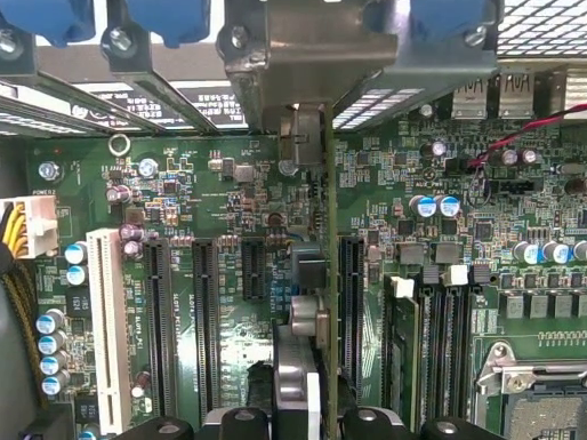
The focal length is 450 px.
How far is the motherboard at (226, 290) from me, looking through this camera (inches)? 7.5 inches
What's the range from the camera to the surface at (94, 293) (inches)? 6.9 inches
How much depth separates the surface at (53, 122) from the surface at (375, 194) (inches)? 2.0 inches
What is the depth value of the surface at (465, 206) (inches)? 7.6 inches
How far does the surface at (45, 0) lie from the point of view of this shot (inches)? 2.5 inches
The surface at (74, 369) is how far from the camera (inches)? 7.4 inches
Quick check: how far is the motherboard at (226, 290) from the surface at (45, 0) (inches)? 5.5 inches
